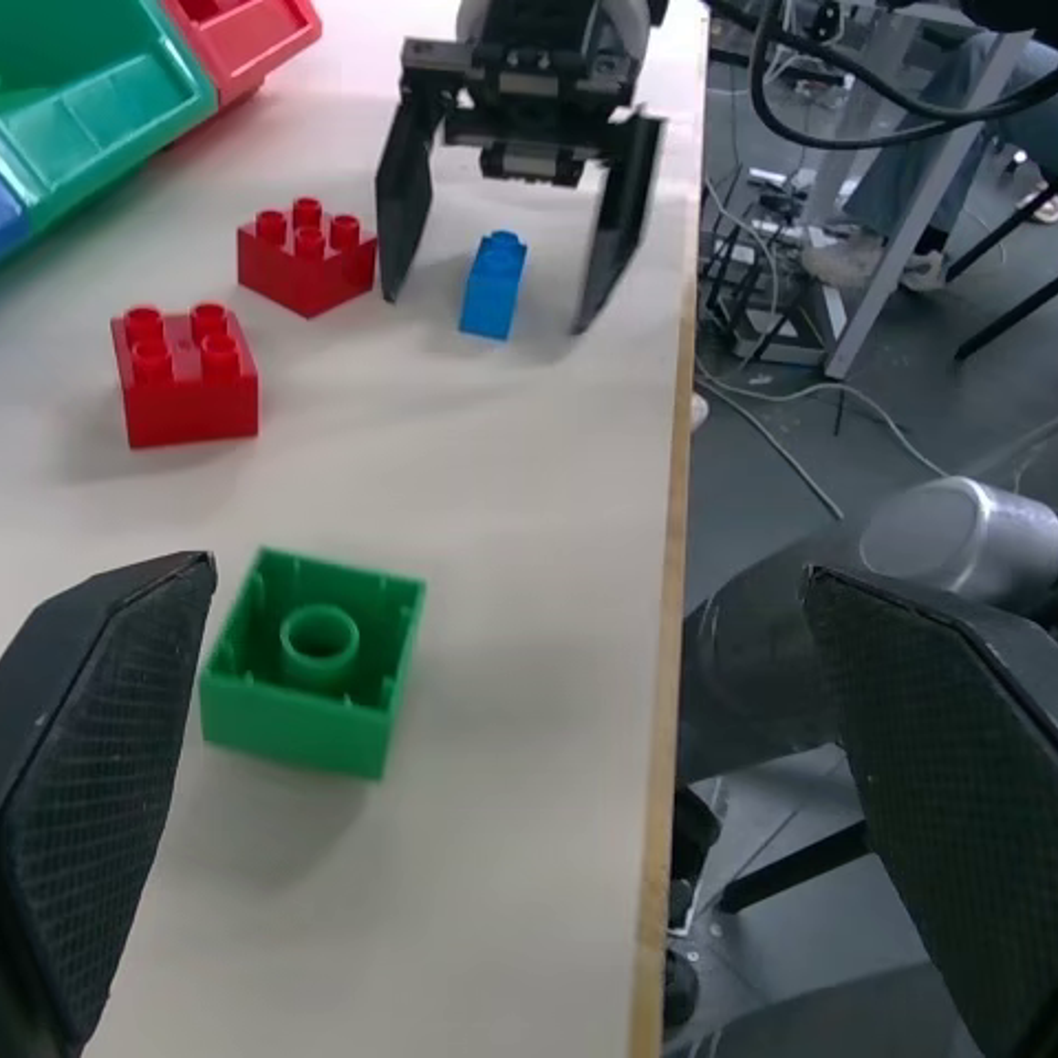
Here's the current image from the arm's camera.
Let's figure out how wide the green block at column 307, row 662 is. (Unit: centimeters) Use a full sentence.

For the green block at column 307, row 662, the width is 3.2 centimeters.

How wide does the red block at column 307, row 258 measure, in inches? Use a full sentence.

The breadth of the red block at column 307, row 258 is about 1.7 inches.

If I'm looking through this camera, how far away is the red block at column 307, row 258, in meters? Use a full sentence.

The red block at column 307, row 258 lies at roughly 0.260 meters from the camera.

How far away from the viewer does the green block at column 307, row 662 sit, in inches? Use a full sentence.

The green block at column 307, row 662 appears at a camera distance of 5.8 inches.

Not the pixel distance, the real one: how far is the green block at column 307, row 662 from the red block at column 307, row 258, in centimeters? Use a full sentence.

The segment joining the green block at column 307, row 662 and the red block at column 307, row 258 has a length of 15.5 centimeters.

